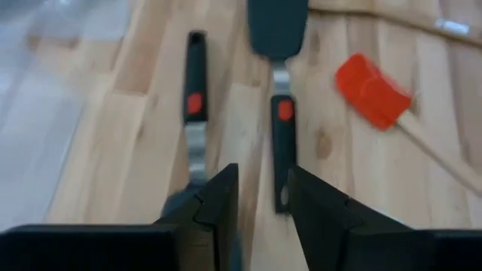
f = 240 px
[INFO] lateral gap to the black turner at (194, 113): left by 2.2 inches
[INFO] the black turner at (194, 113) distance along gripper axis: 5.2 inches
